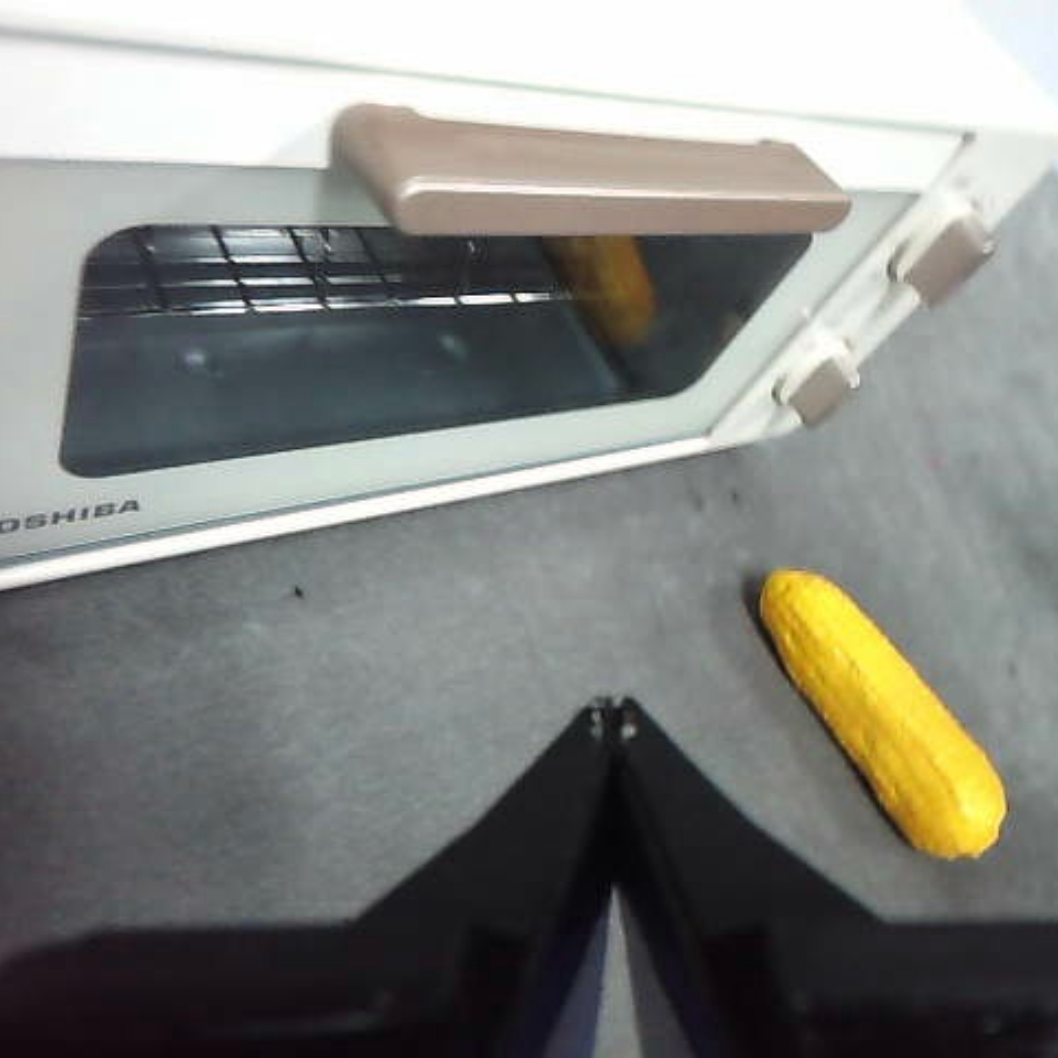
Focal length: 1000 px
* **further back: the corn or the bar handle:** The corn
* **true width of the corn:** 1.7 inches
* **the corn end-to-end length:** 5.4 inches
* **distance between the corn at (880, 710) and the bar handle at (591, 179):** 10.4 inches
